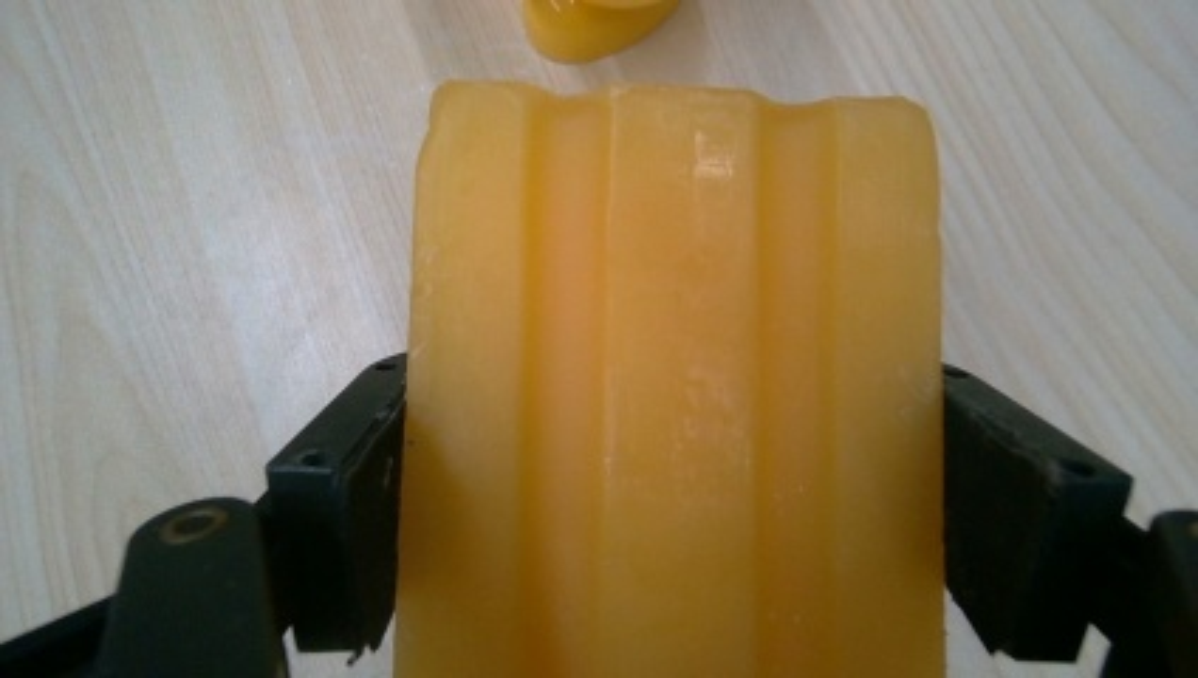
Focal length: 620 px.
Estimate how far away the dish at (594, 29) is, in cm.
16.9
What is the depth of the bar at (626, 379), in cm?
7.7
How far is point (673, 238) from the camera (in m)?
0.074
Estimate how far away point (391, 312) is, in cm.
16.3
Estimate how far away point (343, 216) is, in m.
0.167
